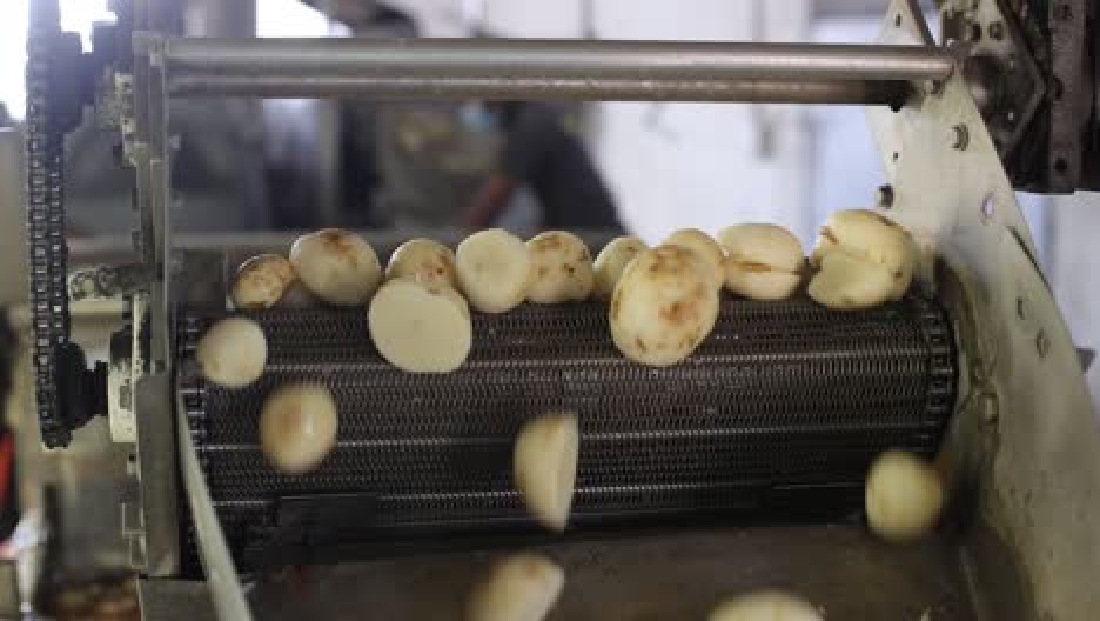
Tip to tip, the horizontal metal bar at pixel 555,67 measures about 2 feet.
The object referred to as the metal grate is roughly 2 feet long.
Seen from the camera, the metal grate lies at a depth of 5 feet.
